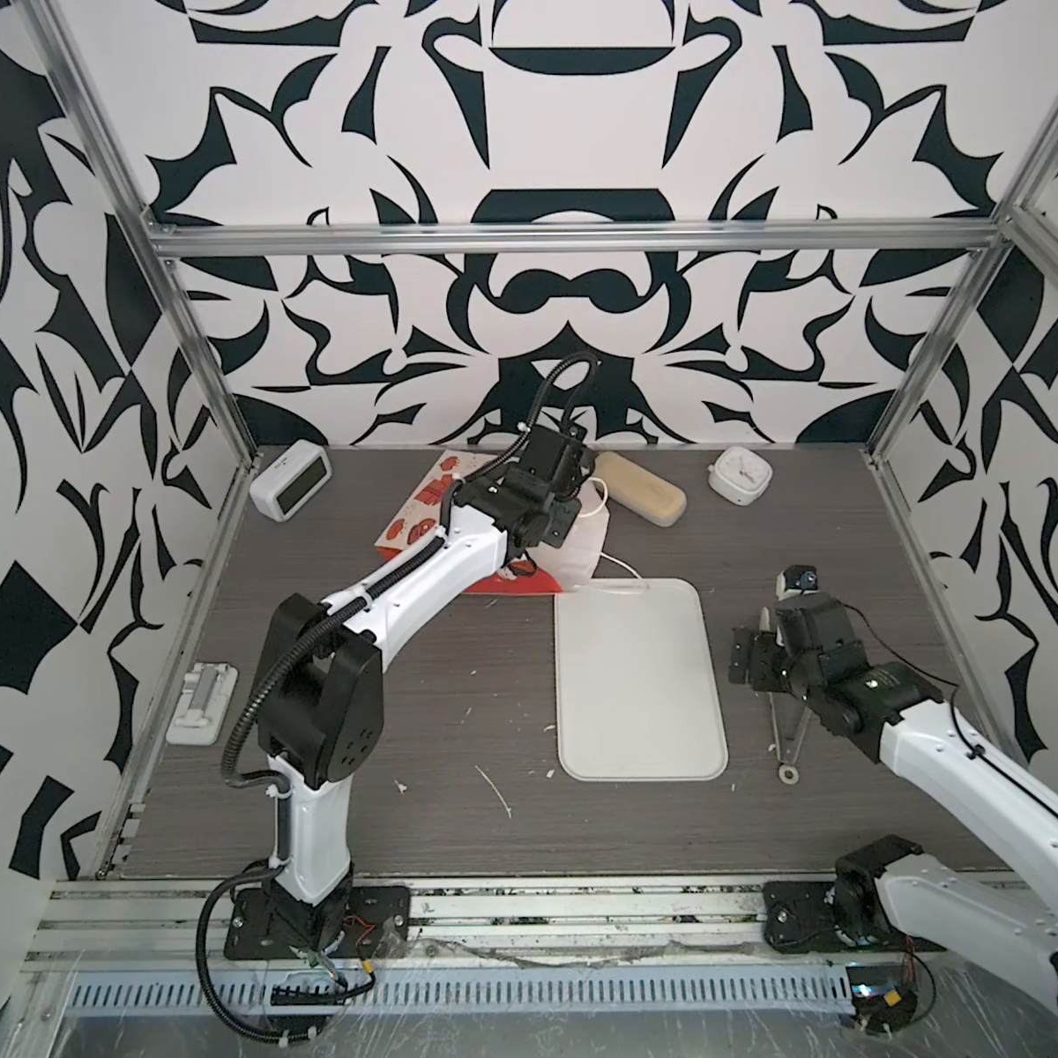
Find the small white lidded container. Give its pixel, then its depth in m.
(741, 475), 1.148 m
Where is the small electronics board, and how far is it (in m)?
(883, 998), 0.710 m
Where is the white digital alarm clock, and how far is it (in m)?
(296, 477), 1.095 m
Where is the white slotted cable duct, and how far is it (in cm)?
(621, 987), 71.5 cm
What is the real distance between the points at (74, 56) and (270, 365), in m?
0.462
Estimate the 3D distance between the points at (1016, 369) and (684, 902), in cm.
83.5
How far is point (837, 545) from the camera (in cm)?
111.3
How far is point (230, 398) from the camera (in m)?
1.178
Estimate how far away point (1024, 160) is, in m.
0.884
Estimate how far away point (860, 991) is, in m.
0.727
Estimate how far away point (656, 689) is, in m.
0.933
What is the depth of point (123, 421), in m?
0.922
